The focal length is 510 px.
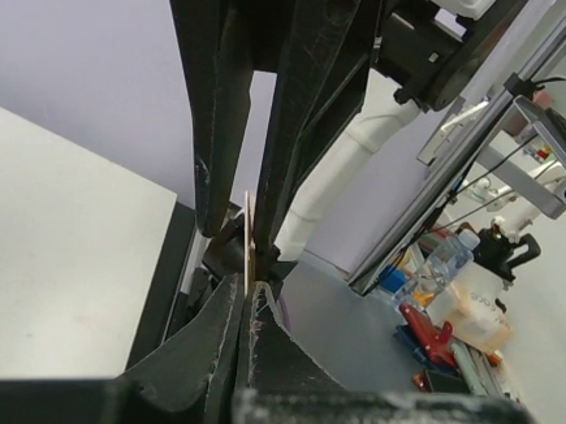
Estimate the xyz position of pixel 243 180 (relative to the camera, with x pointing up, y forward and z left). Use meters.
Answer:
(0.053, 0.870, 0.067)

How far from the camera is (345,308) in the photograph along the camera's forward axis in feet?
2.677

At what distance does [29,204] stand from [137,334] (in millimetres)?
212

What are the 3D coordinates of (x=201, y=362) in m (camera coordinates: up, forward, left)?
(-0.025, 0.084, 0.014)

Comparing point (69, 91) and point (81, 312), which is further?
point (69, 91)

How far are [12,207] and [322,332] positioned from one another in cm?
43.4

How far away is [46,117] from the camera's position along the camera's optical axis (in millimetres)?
765

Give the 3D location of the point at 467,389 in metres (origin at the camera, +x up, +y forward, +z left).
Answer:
(-0.264, 0.756, -0.274)

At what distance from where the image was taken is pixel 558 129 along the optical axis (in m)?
0.603

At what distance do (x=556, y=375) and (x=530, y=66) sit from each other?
1.899 metres

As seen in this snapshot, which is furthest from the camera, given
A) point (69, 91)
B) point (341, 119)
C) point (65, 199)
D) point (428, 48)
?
point (69, 91)

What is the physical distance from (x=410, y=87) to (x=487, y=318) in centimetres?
60.0

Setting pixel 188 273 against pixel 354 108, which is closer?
pixel 354 108

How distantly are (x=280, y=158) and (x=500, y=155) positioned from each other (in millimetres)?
721

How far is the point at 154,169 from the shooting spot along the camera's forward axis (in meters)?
0.812

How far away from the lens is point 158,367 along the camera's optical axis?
0.082m

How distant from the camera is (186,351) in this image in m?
0.089

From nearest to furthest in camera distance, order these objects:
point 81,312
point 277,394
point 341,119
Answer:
point 277,394 → point 341,119 → point 81,312

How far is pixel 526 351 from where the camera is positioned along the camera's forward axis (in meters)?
2.373

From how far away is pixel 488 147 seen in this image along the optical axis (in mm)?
795

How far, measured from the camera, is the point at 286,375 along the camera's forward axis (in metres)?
0.079

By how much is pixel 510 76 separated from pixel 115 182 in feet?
1.904

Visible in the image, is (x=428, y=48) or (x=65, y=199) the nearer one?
(x=428, y=48)
